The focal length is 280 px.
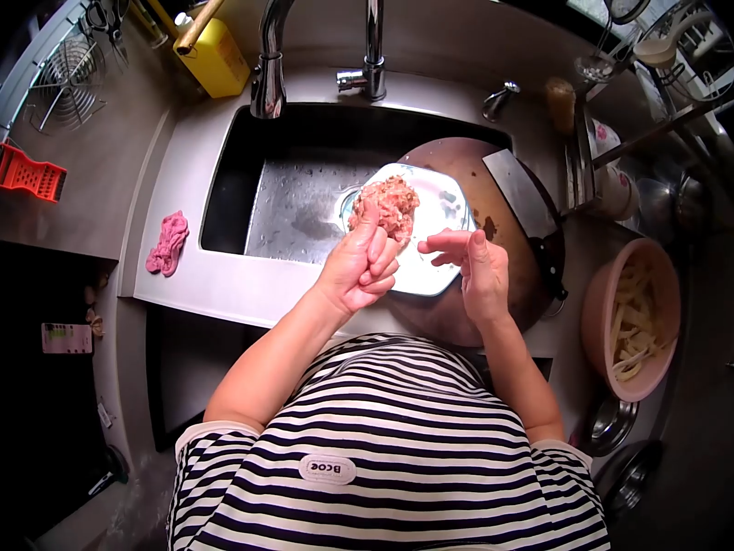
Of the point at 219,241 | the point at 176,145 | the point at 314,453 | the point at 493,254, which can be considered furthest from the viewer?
the point at 219,241

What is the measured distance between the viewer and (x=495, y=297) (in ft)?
0.842

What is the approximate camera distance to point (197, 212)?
499 mm

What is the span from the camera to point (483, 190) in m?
0.454

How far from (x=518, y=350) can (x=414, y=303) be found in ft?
0.619

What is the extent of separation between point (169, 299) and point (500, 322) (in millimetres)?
605

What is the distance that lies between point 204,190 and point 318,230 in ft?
1.025

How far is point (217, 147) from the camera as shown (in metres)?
0.511

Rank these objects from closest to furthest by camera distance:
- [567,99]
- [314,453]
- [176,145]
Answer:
[314,453] < [567,99] < [176,145]

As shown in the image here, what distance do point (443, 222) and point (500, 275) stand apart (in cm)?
20.6

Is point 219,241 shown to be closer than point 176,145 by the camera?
No

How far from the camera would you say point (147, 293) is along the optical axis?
49.1 cm

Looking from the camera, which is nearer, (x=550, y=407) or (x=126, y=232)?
(x=550, y=407)

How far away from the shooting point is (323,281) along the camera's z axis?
0.301 meters

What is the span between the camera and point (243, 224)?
2.300 feet

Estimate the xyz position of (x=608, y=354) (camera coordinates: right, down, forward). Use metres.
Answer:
(0.428, 0.135, 0.348)

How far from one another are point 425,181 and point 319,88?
33.9cm

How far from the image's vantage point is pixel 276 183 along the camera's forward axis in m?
0.719

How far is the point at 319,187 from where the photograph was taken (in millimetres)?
724

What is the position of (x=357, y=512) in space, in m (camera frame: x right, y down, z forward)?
(-0.007, 0.150, 0.132)

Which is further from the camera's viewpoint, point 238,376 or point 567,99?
point 567,99

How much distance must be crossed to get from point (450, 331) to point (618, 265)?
0.339 metres

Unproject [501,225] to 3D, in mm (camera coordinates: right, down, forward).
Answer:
(234, -89, 448)
